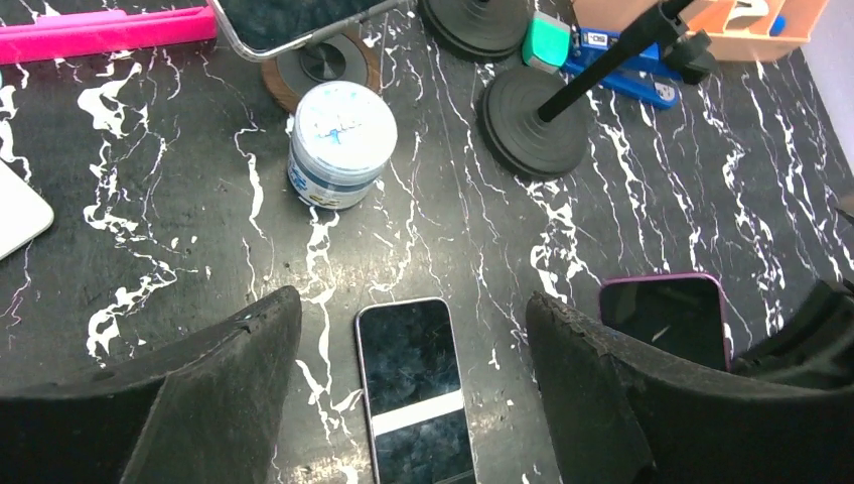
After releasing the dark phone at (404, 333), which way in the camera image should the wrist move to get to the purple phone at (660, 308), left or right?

right

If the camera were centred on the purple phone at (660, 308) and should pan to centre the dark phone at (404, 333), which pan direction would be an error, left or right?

right

